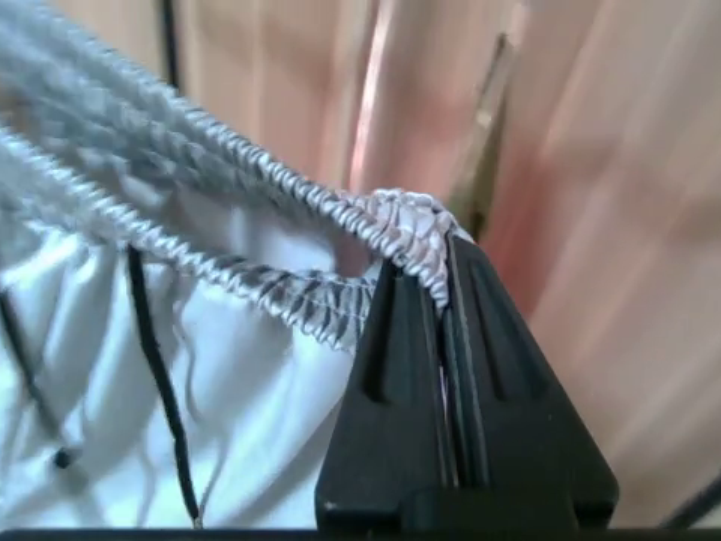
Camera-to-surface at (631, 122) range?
Approximately 52.5 cm.
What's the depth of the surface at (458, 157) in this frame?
Approximately 66.4 cm.
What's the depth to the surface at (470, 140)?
Approximately 63.5 cm.
